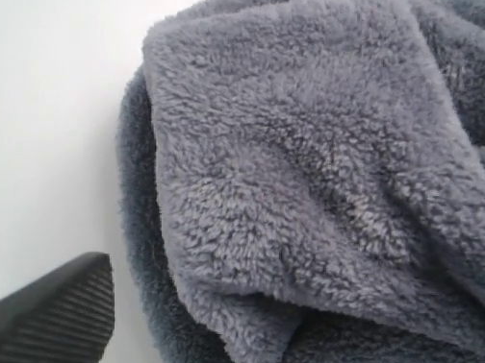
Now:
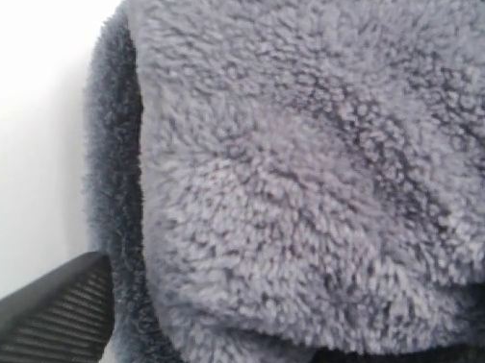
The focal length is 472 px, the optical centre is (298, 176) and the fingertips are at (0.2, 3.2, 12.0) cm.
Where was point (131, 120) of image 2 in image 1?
[151, 156]
